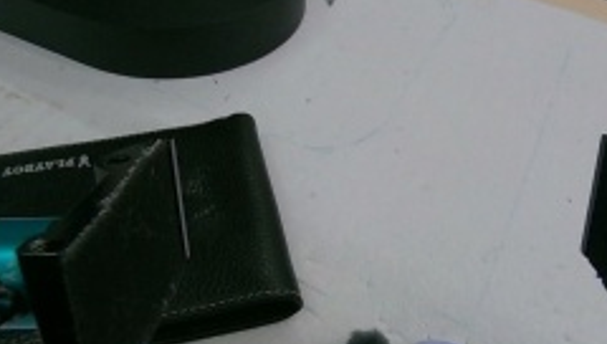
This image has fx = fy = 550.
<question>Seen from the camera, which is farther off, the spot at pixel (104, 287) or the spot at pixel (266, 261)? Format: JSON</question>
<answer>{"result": "spot at pixel (266, 261)"}</answer>
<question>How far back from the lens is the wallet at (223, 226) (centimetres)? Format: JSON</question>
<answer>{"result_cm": 20.1}</answer>
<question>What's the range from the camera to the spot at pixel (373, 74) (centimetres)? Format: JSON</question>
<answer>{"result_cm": 29.5}</answer>
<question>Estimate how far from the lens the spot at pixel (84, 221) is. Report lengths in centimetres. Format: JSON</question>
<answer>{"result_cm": 7.8}</answer>
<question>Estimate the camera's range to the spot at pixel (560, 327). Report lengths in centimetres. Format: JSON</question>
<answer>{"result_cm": 19.1}</answer>
